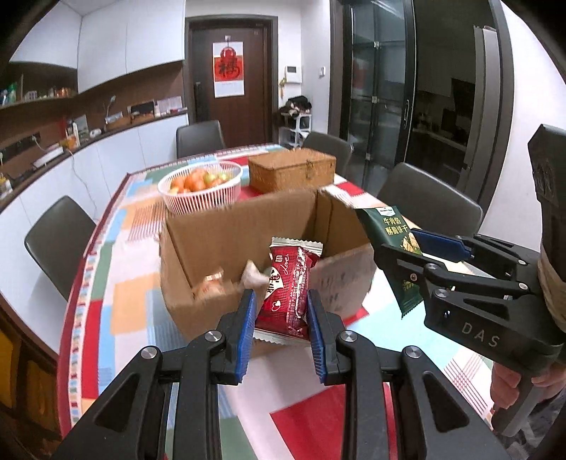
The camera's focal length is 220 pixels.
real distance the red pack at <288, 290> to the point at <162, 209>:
60.8 cm
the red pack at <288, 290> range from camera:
11.2 cm
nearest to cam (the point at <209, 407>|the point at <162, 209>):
the point at <209, 407>
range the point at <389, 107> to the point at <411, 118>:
21.7 cm
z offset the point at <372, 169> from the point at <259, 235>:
134.0 cm
